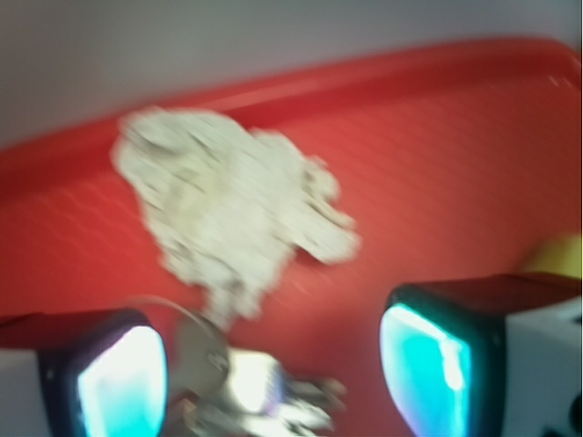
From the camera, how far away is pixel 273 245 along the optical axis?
4.04 inches

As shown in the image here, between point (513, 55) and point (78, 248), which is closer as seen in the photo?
point (78, 248)

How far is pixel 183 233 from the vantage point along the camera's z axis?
0.321 feet

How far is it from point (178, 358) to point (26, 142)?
11.2 centimetres

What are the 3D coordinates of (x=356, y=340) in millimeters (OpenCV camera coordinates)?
(32, 48, 121)

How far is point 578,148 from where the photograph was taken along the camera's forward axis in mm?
151

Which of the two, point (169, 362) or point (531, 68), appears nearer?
point (169, 362)

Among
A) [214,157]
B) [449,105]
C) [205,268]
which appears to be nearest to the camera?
[205,268]

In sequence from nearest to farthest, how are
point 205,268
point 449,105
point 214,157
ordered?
1. point 205,268
2. point 214,157
3. point 449,105

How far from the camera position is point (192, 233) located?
0.315 feet

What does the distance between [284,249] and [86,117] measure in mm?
107

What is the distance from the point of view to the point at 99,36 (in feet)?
0.44

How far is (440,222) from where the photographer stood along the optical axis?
13.4 cm

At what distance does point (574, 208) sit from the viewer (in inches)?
5.58

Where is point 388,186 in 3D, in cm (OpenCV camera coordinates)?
(5.1, -1.7, 13.7)

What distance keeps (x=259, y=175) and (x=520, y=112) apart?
15.3 cm

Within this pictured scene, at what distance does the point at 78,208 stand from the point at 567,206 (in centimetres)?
23.8

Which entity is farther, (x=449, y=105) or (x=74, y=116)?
(x=449, y=105)

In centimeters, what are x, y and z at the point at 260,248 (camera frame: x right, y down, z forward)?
(-0.6, 0.9, 10.0)

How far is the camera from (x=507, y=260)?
133mm

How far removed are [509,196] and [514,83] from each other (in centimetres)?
7.0

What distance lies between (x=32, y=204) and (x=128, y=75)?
73 millimetres

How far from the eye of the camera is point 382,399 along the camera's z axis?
0.12 metres
